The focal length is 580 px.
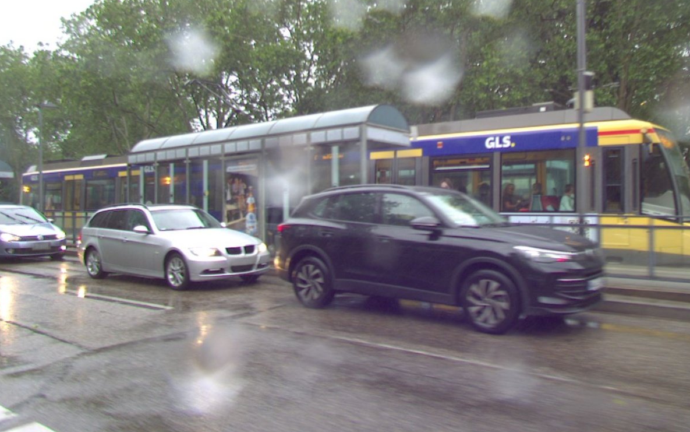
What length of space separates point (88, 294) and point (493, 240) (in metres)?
8.67

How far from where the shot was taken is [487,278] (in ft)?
20.7

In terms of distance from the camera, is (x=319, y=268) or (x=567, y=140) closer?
(x=319, y=268)

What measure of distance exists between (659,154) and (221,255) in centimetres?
926

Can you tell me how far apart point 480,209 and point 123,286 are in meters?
6.66

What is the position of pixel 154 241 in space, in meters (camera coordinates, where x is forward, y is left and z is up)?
(10.23, 3.26, -0.41)

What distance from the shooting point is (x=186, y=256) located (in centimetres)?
969

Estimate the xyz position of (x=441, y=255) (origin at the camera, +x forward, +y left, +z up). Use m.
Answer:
(6.62, -1.11, -0.44)

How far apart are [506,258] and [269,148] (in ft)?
24.7

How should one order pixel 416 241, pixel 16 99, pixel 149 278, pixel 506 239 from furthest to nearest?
pixel 16 99 → pixel 149 278 → pixel 416 241 → pixel 506 239

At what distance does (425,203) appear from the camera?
6941 millimetres

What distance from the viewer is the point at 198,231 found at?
10.6 metres

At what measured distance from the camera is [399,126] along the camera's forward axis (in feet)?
38.9

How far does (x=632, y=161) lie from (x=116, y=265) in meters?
9.74

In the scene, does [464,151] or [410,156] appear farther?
[410,156]

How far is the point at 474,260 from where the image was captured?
629 cm

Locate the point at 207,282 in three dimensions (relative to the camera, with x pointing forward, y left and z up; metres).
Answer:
(9.58, 2.21, -1.04)

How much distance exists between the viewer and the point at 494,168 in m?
12.2

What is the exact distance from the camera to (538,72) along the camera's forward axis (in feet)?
91.4

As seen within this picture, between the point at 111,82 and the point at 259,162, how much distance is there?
1488 inches

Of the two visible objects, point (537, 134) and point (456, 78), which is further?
point (456, 78)

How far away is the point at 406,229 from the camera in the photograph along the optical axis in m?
6.86

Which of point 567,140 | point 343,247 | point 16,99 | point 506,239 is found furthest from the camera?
point 16,99
